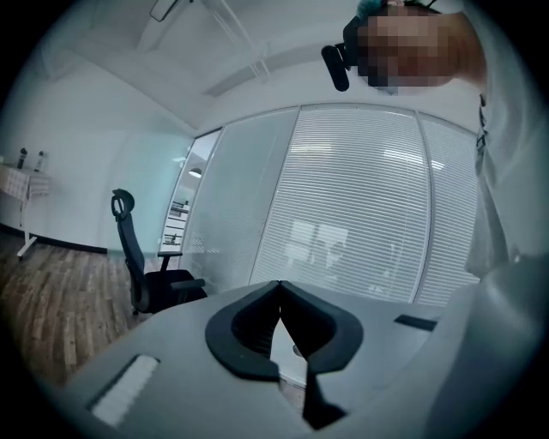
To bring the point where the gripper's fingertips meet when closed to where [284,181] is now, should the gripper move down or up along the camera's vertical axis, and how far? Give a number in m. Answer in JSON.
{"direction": "up", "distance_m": 0.340}

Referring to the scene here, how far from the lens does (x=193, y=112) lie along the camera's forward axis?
1.928 m

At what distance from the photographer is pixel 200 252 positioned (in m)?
1.277

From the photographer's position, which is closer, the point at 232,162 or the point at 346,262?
the point at 346,262

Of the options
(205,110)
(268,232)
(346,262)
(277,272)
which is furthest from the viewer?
(205,110)

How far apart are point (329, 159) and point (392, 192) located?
485 millimetres

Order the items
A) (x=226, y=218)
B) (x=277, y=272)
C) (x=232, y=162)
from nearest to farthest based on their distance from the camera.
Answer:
(x=277, y=272) → (x=226, y=218) → (x=232, y=162)

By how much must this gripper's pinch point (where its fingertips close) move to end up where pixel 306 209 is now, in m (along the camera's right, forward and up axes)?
(0.211, 0.766, 0.108)

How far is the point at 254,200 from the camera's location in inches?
42.74

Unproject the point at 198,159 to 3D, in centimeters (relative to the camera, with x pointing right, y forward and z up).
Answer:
(-161.7, 237.8, 124.4)

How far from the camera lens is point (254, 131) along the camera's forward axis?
4.263 feet

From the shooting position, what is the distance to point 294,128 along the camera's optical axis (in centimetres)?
106.6

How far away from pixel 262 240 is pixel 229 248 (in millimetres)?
347

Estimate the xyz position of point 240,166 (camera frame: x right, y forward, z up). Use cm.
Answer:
(-35.1, 125.4, 52.2)

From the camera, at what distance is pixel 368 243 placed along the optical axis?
0.665m

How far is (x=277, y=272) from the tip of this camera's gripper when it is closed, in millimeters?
833

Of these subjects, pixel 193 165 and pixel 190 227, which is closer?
pixel 190 227

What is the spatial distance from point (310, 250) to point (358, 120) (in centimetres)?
112.3

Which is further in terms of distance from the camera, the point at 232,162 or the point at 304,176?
the point at 232,162

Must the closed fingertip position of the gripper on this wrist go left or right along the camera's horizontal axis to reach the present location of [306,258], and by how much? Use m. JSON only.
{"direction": "right", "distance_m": 0.199}

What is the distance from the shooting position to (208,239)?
49.12 inches

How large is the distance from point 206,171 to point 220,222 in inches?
32.73

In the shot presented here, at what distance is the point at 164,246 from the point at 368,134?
3.532 metres

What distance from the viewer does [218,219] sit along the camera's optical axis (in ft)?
4.060

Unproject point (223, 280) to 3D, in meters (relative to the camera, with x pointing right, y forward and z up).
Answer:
(-0.469, 1.067, -0.578)

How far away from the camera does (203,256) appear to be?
4.073 ft

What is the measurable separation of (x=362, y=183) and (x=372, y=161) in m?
0.195
